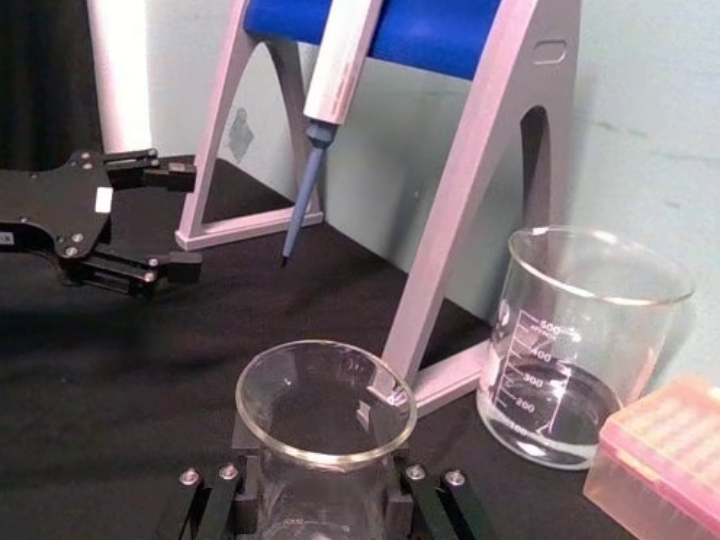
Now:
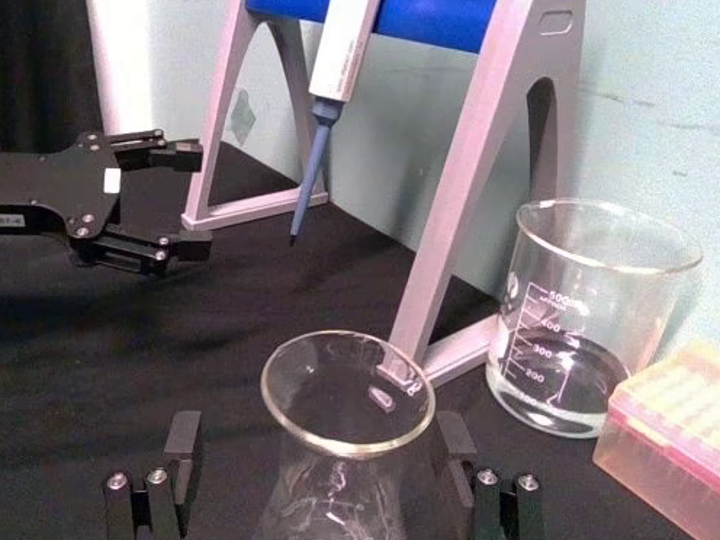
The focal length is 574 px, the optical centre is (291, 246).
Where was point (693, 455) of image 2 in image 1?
[683, 491]
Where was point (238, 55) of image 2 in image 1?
[236, 74]
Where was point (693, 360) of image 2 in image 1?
[685, 393]
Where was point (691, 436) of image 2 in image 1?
[682, 471]
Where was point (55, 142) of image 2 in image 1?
[52, 159]
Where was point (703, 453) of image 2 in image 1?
[694, 490]
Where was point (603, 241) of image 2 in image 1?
[595, 271]
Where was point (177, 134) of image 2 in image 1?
[176, 150]
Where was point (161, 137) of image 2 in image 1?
[155, 156]
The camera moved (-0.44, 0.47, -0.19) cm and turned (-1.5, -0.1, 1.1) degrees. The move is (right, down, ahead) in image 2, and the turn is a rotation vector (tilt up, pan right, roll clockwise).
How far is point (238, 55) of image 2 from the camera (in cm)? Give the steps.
In image 1: (236, 74)
Lens distortion: small
With the camera's turn undone = (236, 74) rotated by (1.5, 0.1, -1.1) degrees = (233, 59)
Parallax in x = 233 − 238 = -5 px, too small to triangulate
Depth by eye ≈ 50.5 cm
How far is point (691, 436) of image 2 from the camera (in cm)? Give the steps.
In image 1: (682, 471)
Lens distortion: small
With the camera's turn undone = (682, 471) rotated by (1.5, 0.1, -1.1) degrees = (684, 447)
Parallax in y = 447 − 436 = 11 px
Pixels from centre = 447 − 246 = 201 px
Depth = (focal length × move down − pixels from centre × move ahead) ÷ parallax = (574 × 0.47 − 201 × (-0.19)) ÷ 11 = (269.78 − (-38.19)) ÷ 11 = 307.97 ÷ 11 = 28.0 cm
